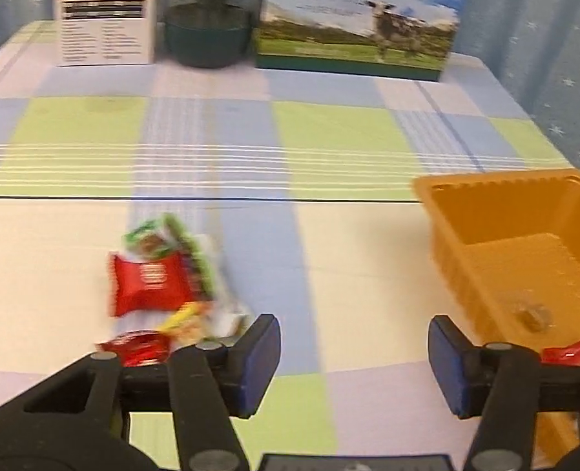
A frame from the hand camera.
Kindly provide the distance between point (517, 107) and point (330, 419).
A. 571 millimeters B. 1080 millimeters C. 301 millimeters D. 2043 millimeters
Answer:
A
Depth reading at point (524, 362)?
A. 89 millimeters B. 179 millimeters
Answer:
A
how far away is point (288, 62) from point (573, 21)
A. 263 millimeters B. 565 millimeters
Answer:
B
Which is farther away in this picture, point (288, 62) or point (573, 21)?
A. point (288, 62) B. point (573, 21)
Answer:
B
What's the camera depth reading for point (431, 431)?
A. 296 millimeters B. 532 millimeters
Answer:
A
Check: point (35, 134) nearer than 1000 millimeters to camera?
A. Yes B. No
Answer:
A
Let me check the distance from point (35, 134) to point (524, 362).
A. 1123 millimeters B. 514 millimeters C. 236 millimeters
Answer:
B
